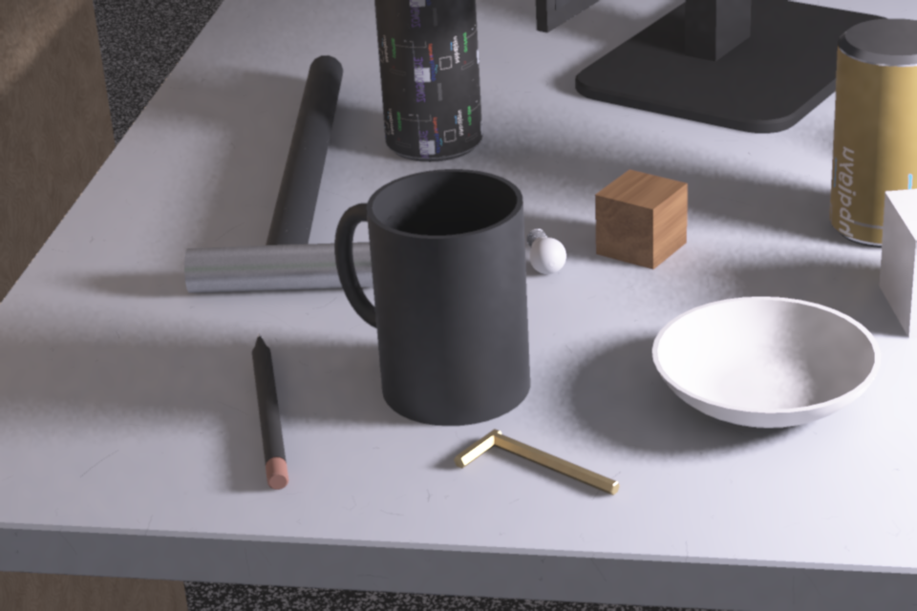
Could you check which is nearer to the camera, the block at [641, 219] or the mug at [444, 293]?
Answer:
The mug.
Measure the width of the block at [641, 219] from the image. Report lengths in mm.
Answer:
55 millimetres.
